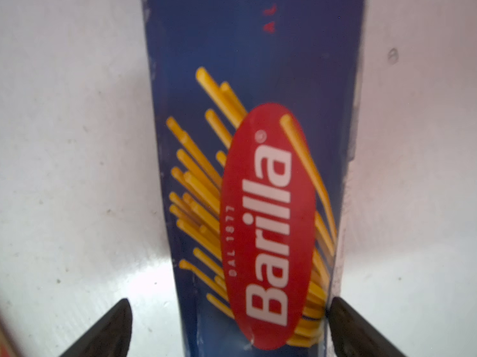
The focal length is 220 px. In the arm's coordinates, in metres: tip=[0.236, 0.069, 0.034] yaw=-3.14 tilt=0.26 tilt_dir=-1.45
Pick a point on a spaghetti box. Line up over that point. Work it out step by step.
Spaghetti box: pixel (227, 203)
Going straight down, the gripper lands at: (224, 310)
Error right in the picture ~ 0.001 m
Error up in the picture ~ 0.048 m
Picture right, in the arm's axes = (cos(yaw), sin(yaw)) = (cos(-3.14), sin(-3.14)) = (-1.000, -0.002)
Picture up, in the arm's axes = (-sin(yaw), cos(yaw)) = (0.002, -1.000)
Move = error right * picture right + error up * picture up = 0.001 * (-1.000, -0.002) + 0.048 * (0.002, -1.000) = (-0.001, -0.048) m
Goal = tip + move = (0.236, 0.069) + (-0.001, -0.048) = (0.235, 0.021) m
Distance to move = sqrt((-0.001)**2 + (-0.048)**2) = 0.048 m
Lined up already (within 0.02 m)? 0.048 >= 0.02, so no
